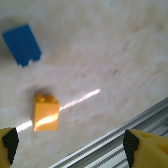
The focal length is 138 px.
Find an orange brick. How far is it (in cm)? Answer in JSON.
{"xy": [46, 113], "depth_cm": 17.9}
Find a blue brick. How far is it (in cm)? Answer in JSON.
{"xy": [22, 44], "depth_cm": 15.6}
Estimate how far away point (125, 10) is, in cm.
23.1
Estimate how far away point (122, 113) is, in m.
0.266
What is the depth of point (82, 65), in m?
0.221
